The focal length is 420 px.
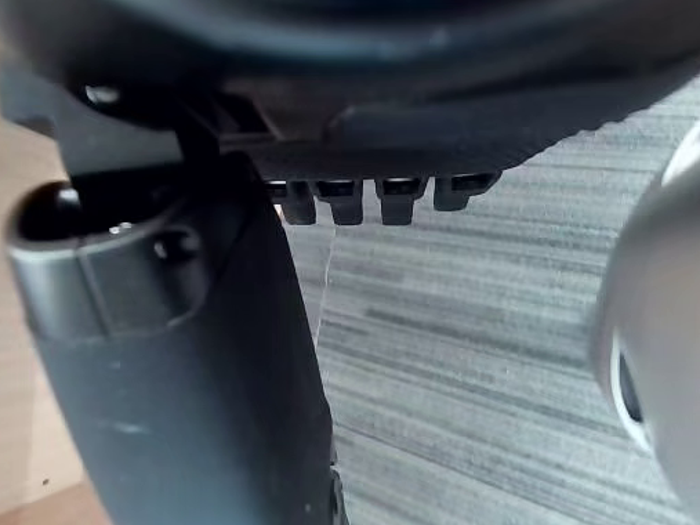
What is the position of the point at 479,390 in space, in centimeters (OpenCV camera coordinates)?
(18.5, 18.2, 57.9)

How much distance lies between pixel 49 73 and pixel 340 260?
0.644 meters

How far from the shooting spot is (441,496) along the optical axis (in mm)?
593

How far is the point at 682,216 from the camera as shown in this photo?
0.112m

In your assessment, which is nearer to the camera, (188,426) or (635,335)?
(188,426)

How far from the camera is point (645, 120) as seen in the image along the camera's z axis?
0.518 meters

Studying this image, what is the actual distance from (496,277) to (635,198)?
0.189 meters

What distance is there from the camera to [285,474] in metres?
0.064

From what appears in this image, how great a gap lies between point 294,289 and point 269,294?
0.40 inches

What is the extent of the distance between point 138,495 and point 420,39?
6.8cm

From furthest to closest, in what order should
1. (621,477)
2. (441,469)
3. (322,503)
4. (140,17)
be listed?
(441,469) > (621,477) > (322,503) > (140,17)

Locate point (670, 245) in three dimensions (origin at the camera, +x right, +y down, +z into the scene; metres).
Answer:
(0.088, -0.005, 0.114)

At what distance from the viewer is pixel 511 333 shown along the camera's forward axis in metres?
0.567

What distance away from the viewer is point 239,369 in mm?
57

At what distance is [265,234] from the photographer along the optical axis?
0.065 m

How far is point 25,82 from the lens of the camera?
1.88 inches

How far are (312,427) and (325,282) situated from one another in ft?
2.065

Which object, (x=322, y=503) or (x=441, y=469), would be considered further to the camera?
(x=441, y=469)

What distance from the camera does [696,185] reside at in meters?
0.112

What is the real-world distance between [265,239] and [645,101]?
0.056 metres

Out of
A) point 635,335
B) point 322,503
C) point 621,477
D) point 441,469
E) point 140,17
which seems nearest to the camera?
point 140,17

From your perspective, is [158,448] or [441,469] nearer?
[158,448]

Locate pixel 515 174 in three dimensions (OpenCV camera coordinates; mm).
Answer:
(229, -120, 580)
